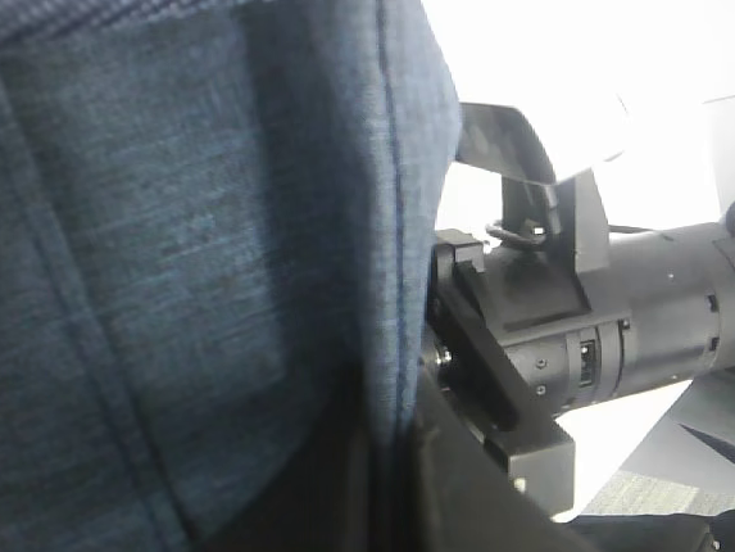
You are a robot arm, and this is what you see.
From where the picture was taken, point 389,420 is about 9.6 centimeters away.
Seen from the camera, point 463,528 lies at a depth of 7.0 centimeters.
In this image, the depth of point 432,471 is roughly 8.2 centimeters.
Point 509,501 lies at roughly 7.6 centimeters from the camera.
